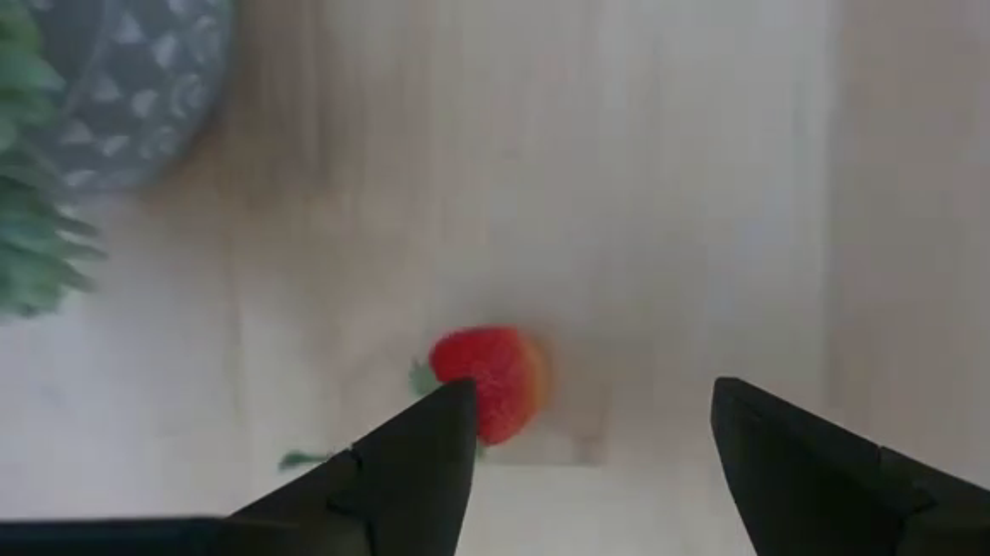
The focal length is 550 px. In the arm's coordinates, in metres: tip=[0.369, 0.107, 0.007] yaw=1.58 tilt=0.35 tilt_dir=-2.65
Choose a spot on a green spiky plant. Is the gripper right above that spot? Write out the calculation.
Green spiky plant: pixel (43, 237)
Where the gripper would land: (605, 392)
Offset right in the picture ~ -0.076 m
Offset up in the picture ~ 0.032 m
Picture right, in the arm's axes = (cos(yaw), sin(yaw)) = (cos(1.58), sin(1.58)) = (-0.009, 1.000)
Picture up, in the arm's axes = (-sin(yaw), cos(yaw)) = (-1.000, -0.009)
Move = offset right * picture right + offset up * picture up = -0.076 * (-0.009, 1.000) + 0.032 * (-1.000, -0.009) = (-0.031, -0.076) m
Goal = tip + move = (0.369, 0.107) + (-0.031, -0.076) = (0.338, 0.031) m
Distance to move = sqrt((-0.031)**2 + (-0.076)**2) = 0.082 m
Lined up (within 0.02 m)? 0.082 >= 0.02, so no
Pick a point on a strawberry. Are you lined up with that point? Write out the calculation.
Strawberry: pixel (494, 356)
Where the gripper would land: (605, 392)
Offset right in the picture ~ -0.023 m
Offset up in the picture ~ 0.009 m
Picture right, in the arm's axes = (cos(yaw), sin(yaw)) = (cos(1.58), sin(1.58)) = (-0.009, 1.000)
Picture up, in the arm's axes = (-sin(yaw), cos(yaw)) = (-1.000, -0.009)
Move = offset right * picture right + offset up * picture up = -0.023 * (-0.009, 1.000) + 0.009 * (-1.000, -0.009) = (-0.009, -0.023) m
Goal = tip + move = (0.369, 0.107) + (-0.009, -0.023) = (0.360, 0.084) m
Distance to move = sqrt((-0.009)**2 + (-0.023)**2) = 0.025 m
Lined up (within 0.02 m)? 0.025 >= 0.02, so no
